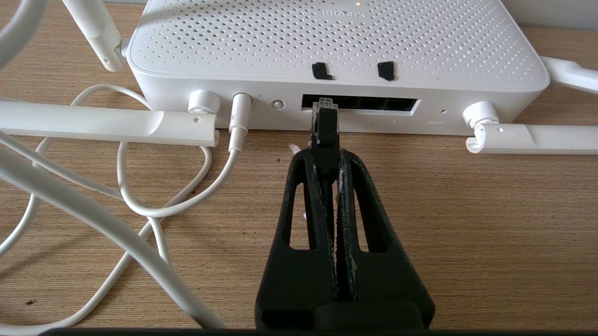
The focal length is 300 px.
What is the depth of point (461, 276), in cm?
12.6
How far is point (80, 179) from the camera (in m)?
0.125
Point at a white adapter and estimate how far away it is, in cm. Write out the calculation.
Position in the image: (227, 48)
Edges: (130, 67), (544, 67)
Span in the image = 544 − 130 = 414 px
Physical span ≈ 19.7 cm
Depth = focal length × physical span ÷ span in the image = 300 × 19.7 ÷ 414 = 14.3 cm
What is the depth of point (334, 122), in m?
0.123
